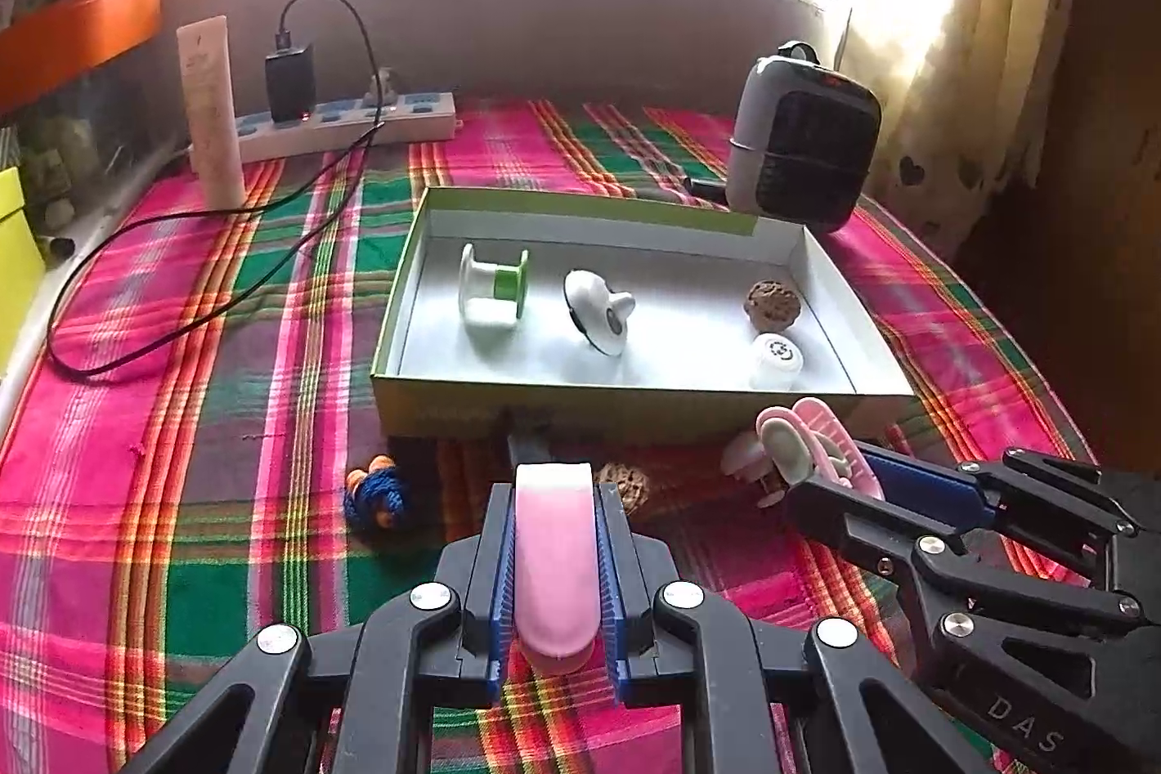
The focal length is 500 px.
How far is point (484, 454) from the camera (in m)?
0.195
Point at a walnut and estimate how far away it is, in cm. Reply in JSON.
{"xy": [773, 304], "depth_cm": 24.9}
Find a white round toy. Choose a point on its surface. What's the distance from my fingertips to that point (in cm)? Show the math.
Where the fingertips would meet: pixel (551, 501), depth ≈ 13.1 cm
White round toy: pixel (600, 311), depth ≈ 22.1 cm
Forward = object depth - fingertip depth = 22.1 - 13.1 = 9.0 cm
Right of the fingertips ≈ 2.1 cm
Down from the fingertips ≈ -6.1 cm
Total distance = √(forward² + right² + down²) = √(9.0² + 2.1² + (-6.1)²) = 11.1 cm
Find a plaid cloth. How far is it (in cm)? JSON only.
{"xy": [159, 514], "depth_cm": 15.3}
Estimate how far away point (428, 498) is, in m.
0.180
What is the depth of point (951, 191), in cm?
64.0
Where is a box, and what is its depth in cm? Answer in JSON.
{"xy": [419, 381], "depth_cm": 17.0}
